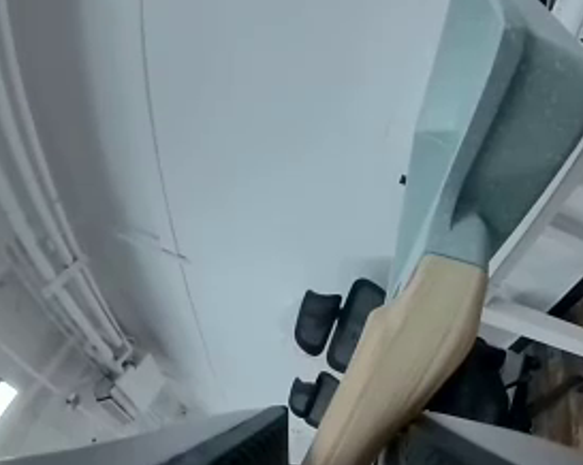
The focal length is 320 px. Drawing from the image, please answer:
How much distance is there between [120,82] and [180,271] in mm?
1393

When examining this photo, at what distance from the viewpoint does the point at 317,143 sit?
129.0cm

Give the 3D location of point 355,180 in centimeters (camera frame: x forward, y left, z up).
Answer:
(131.1, -26.2, 22.0)

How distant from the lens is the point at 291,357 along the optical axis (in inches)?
103.78

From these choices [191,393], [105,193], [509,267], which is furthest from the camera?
[191,393]

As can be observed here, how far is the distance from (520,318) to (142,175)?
2034 millimetres

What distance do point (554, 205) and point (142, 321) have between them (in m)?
3.99

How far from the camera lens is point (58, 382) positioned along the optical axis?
3052mm

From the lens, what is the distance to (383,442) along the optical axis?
0.291 feet

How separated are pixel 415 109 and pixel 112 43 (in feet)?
4.83

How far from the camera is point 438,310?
0.298ft

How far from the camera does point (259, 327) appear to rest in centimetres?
250.9

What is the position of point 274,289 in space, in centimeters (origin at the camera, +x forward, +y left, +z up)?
(206.9, 11.4, -36.4)

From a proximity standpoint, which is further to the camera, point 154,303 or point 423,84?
point 154,303

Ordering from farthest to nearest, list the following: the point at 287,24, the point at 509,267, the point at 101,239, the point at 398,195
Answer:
the point at 101,239 → the point at 398,195 → the point at 287,24 → the point at 509,267

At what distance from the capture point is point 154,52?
4.432 ft

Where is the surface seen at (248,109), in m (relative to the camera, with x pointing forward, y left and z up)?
(1.333, 0.186, 0.515)

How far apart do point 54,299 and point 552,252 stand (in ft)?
10.78

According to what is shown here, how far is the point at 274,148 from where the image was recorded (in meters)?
1.39

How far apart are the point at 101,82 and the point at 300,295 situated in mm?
1683

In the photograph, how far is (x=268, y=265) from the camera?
6.353 feet

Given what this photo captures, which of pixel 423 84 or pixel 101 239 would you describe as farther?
pixel 101 239

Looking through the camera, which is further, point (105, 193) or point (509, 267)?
point (105, 193)
